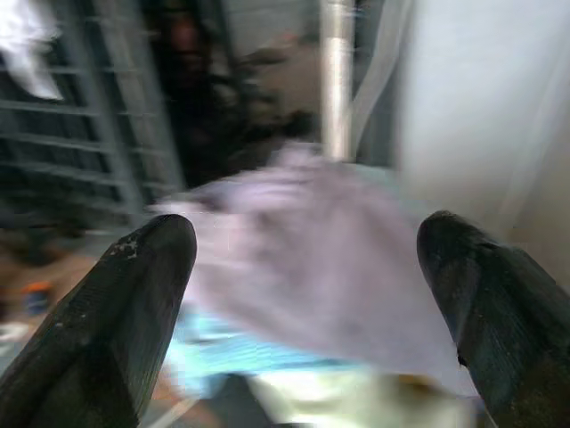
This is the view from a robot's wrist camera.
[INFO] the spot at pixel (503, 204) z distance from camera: 91.1 cm
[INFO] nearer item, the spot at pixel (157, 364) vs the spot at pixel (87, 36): the spot at pixel (157, 364)
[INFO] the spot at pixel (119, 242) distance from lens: 8.3 cm
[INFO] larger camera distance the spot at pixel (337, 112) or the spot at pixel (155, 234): the spot at pixel (337, 112)
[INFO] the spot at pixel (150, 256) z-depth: 7.4 cm
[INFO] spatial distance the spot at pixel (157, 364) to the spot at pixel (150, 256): 2.4 cm
